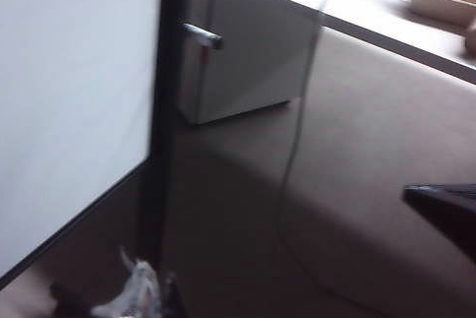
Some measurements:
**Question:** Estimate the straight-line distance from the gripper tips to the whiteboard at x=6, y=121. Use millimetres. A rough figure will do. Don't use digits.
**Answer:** three hundred one millimetres

